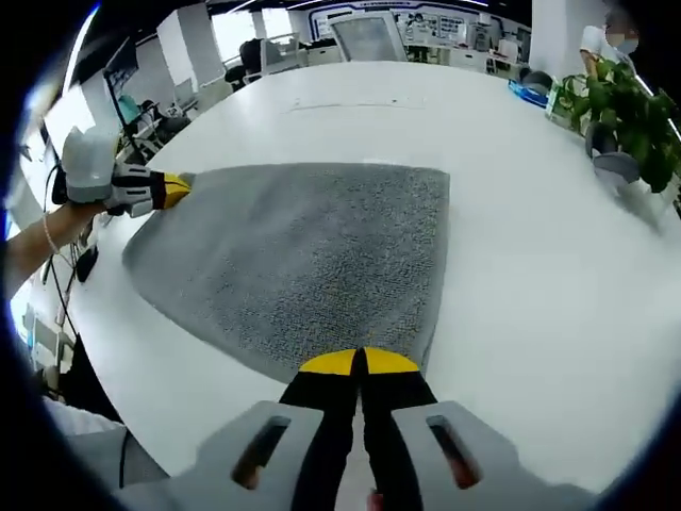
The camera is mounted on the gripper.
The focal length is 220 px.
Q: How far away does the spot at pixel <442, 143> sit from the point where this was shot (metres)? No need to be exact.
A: 0.25
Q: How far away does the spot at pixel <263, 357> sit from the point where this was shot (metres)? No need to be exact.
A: 0.12
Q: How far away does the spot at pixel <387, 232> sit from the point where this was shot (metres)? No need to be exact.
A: 0.14
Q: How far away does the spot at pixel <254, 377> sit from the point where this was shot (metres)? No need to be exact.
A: 0.12
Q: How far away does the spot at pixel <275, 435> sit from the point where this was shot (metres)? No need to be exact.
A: 0.05
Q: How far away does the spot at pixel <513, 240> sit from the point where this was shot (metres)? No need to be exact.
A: 0.15
